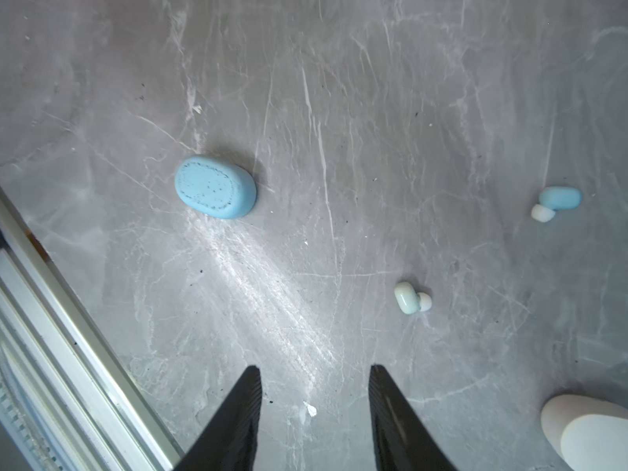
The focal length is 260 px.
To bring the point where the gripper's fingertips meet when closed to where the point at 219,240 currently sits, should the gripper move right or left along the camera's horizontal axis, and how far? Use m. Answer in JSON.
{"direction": "left", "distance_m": 0.078}

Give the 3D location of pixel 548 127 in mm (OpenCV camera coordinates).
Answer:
(159, -69, 177)

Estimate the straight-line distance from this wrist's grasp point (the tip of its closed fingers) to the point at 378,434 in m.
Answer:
0.026

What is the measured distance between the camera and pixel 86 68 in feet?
0.753

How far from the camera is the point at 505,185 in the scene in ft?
0.602

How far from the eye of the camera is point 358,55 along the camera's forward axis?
19.2cm

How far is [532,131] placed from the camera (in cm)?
17.8

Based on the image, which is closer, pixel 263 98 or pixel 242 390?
pixel 242 390

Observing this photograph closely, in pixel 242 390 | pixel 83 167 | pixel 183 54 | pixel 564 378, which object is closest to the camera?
pixel 242 390

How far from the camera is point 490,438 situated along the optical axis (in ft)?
0.653

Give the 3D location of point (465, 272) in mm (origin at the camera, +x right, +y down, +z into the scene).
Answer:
(110, 25, 192)

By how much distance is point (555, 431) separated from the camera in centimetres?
17.5

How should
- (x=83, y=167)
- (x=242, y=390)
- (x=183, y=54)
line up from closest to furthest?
1. (x=242, y=390)
2. (x=183, y=54)
3. (x=83, y=167)

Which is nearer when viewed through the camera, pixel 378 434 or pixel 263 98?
pixel 378 434

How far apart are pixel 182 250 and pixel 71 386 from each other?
0.177m

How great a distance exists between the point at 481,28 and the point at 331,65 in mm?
106

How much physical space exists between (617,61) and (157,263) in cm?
36.3

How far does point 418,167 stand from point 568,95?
0.341ft

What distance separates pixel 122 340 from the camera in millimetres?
244

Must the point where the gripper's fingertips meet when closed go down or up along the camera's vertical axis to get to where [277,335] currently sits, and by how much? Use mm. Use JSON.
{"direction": "down", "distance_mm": 29}

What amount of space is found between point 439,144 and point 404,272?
0.091 m

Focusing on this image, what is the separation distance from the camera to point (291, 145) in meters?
0.206

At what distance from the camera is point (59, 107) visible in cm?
23.7

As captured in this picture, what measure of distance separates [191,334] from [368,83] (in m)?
0.240

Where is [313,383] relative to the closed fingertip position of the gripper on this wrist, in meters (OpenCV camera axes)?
(0.000, 0.065, 0.122)

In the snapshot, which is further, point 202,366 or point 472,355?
point 202,366

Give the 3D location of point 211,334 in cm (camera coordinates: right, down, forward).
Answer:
(-8.8, 7.9, 22.9)
